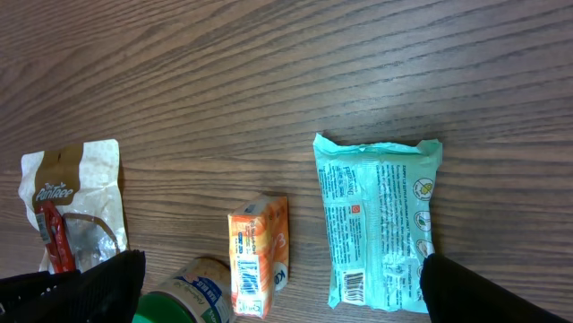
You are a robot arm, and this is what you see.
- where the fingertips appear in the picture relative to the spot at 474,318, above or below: Above
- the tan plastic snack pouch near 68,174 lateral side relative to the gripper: Left
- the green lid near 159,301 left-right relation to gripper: Left
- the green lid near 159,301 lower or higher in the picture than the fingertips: Lower
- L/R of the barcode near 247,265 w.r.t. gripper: Left
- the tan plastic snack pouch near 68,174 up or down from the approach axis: Down
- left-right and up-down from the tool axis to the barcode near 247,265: 2.5 cm left / 7.1 cm down
